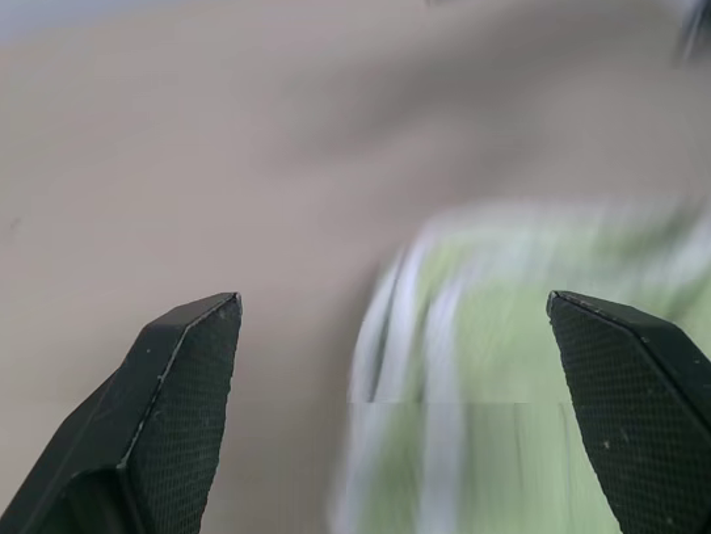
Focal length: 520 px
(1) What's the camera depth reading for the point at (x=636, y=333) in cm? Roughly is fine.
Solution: 8 cm
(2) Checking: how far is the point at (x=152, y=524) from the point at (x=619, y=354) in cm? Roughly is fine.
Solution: 7 cm
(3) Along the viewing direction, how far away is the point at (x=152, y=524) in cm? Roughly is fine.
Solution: 6 cm
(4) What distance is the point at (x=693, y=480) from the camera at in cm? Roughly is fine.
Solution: 6 cm
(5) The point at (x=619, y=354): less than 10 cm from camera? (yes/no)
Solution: yes
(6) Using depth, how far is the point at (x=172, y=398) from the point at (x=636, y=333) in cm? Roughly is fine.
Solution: 7 cm
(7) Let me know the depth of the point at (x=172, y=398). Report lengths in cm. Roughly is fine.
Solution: 7 cm
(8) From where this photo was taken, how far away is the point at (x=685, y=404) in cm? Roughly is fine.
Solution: 6 cm
